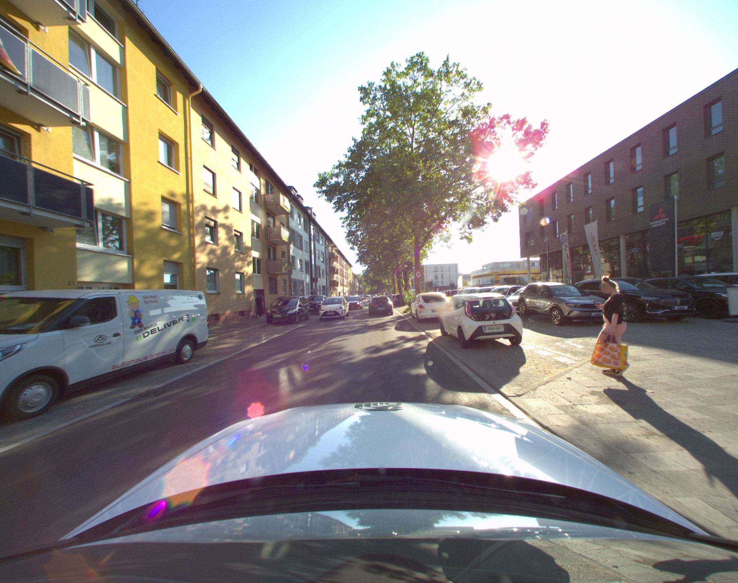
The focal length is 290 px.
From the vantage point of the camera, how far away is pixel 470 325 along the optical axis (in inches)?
301

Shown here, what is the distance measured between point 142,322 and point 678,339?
12644 millimetres

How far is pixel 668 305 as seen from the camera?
9851 mm

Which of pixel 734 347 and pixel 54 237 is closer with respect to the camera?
pixel 734 347

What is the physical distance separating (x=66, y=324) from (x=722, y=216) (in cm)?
3397

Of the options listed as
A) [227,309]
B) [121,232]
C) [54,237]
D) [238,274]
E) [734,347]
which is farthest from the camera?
[238,274]

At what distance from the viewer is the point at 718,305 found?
10.3m

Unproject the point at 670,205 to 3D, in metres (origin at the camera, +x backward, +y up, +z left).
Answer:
(-15.66, 4.72, -16.64)

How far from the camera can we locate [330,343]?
9.77m

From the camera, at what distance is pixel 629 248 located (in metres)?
28.1

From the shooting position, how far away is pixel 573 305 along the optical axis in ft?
33.7

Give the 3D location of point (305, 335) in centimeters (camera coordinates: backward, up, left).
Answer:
(-1219, -185, 269)

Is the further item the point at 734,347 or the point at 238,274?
the point at 238,274

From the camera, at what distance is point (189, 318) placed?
7742 millimetres

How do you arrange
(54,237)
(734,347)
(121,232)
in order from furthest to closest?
1. (121,232)
2. (54,237)
3. (734,347)

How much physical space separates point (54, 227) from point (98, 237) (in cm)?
229

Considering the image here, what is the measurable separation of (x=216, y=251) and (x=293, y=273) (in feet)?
49.8

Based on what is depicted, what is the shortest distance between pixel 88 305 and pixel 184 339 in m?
2.69

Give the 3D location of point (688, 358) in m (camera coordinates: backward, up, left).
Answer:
(-5.50, -1.28, -6.22)

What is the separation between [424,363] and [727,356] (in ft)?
19.0

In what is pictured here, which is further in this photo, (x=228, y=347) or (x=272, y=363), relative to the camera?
(x=228, y=347)

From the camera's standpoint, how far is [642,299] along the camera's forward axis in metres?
10.3

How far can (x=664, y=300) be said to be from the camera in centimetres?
991
